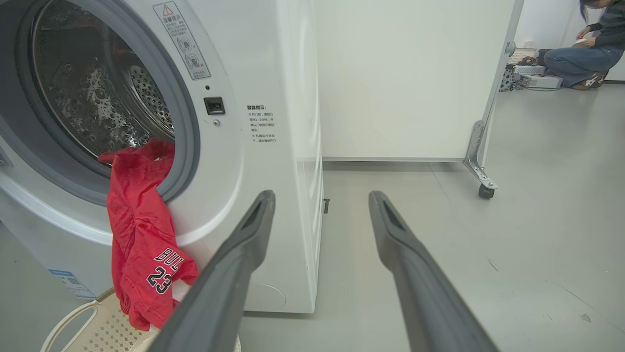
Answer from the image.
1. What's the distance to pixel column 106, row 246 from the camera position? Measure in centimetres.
The camera is 42.4 cm from pixel column 106, row 246.
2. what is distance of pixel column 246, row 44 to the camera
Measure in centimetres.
The camera is 23.5 cm from pixel column 246, row 44.
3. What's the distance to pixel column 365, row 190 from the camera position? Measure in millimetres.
Somewhere near 935 mm.
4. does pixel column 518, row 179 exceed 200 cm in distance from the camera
No
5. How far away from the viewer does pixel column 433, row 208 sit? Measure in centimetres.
83.0 cm, roughly.
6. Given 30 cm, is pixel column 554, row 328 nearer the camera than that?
No
